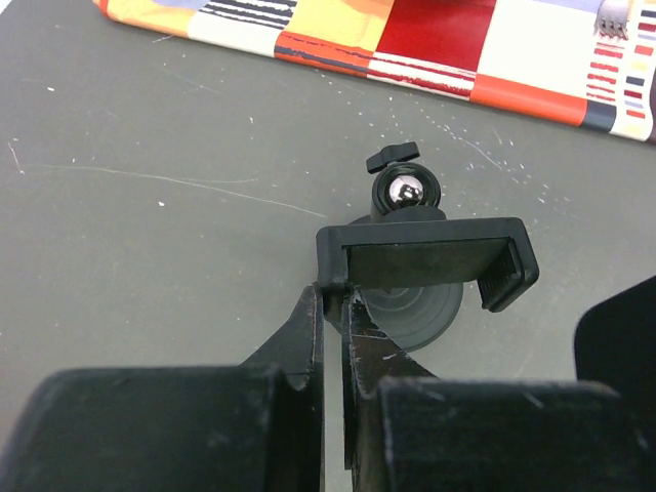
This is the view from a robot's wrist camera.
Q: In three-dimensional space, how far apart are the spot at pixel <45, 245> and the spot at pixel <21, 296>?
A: 5.0 cm.
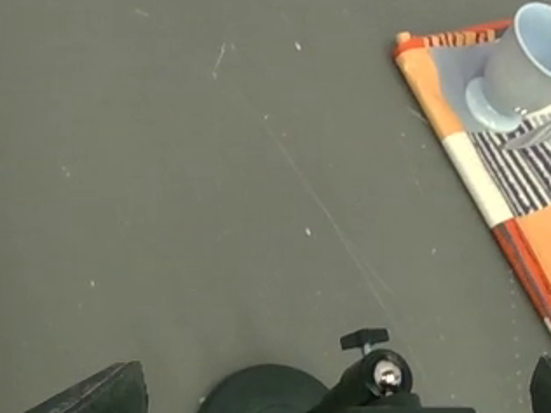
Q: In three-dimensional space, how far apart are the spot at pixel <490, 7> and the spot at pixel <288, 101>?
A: 30.3 cm.
